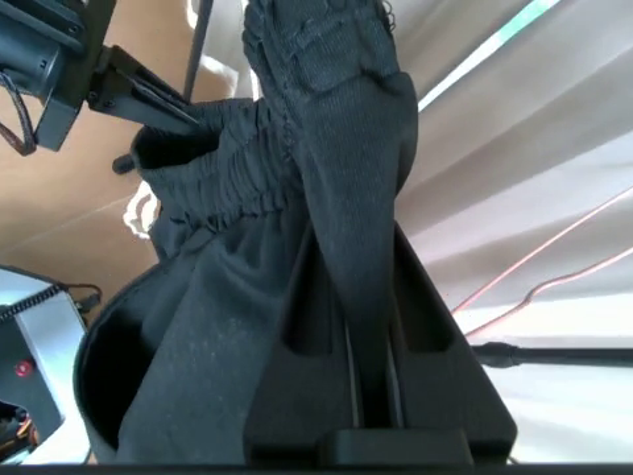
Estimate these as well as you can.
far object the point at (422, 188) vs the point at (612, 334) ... point at (422, 188)
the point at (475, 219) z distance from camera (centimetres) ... 77
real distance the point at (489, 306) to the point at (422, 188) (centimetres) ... 27
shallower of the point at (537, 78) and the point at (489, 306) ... point at (537, 78)
